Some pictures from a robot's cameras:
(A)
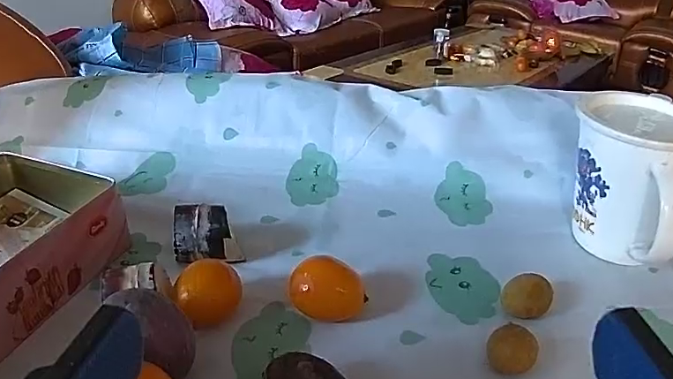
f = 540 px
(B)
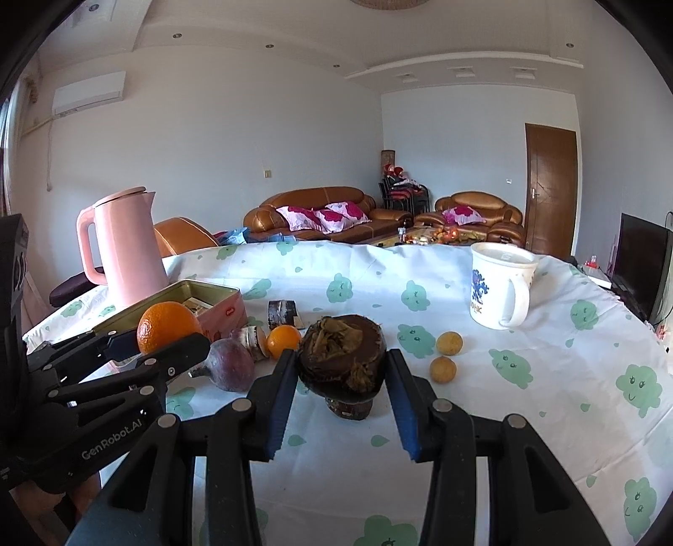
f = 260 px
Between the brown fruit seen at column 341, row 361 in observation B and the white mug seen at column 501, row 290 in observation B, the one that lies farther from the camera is the white mug.
